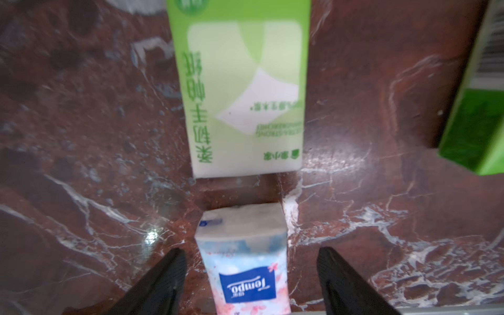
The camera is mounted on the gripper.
1. A tray lid slides in from the camera's right side. Which is hidden last: the pink tissue pack or the marble?
the marble
2. As the camera sees it, on which side, right or left, is the pink tissue pack free to be touched without a sideways swipe also catching the marble?
right
